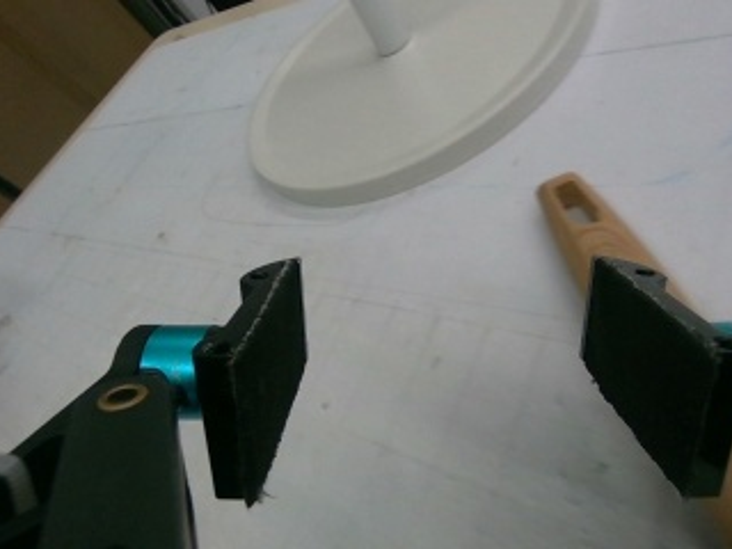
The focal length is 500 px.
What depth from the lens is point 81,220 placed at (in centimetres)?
40.9

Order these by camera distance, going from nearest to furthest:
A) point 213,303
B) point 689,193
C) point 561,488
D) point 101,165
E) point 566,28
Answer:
point 561,488
point 689,193
point 566,28
point 213,303
point 101,165

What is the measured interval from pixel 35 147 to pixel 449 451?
2033 millimetres

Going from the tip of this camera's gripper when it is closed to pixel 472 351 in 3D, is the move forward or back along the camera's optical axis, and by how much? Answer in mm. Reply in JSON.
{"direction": "forward", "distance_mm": 49}

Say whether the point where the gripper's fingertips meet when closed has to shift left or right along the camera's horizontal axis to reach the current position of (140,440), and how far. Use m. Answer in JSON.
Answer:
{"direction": "left", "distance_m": 0.041}

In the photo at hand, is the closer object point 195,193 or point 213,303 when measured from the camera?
point 213,303

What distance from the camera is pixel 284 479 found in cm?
17.3

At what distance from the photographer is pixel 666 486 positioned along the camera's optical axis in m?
0.114

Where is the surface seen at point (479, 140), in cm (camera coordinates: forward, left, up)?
(20.5, -4.7, 5.6)

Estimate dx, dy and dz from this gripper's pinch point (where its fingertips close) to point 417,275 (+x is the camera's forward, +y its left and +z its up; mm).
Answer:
(79, -5, 6)

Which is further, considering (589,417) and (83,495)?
(589,417)

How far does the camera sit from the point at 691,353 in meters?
0.067

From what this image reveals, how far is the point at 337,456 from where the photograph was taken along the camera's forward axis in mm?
166

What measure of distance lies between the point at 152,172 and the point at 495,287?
0.313m

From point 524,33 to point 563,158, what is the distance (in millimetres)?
73

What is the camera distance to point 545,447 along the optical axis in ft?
0.436

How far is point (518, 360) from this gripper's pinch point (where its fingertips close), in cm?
5.4

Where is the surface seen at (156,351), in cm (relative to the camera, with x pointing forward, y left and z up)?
(8.1, 3.3, -1.2)

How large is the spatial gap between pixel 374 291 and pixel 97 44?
207.2 centimetres

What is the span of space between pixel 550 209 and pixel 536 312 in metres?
0.035

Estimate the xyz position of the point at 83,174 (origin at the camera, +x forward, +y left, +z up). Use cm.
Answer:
(47.4, 26.1, 9.2)

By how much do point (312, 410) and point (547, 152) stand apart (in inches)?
5.23

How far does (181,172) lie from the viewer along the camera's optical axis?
14.12 inches

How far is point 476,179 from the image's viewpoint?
7.95 inches

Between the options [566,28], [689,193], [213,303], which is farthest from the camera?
[213,303]

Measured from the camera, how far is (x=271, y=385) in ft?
0.271
